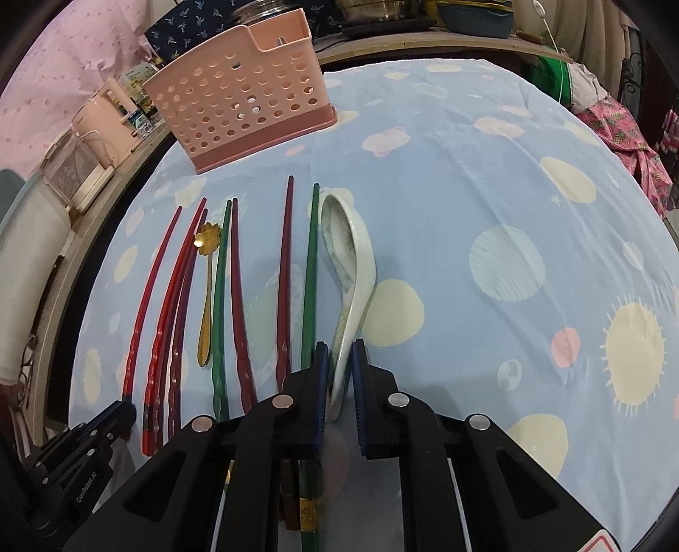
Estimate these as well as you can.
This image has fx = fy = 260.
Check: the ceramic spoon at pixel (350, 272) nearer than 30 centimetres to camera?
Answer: yes
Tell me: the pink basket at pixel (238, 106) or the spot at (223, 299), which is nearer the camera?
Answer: the spot at (223, 299)
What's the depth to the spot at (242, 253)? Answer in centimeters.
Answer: approx. 17.8 centimetres
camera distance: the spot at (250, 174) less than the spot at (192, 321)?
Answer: no
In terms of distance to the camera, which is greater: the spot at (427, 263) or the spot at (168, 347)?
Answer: the spot at (168, 347)
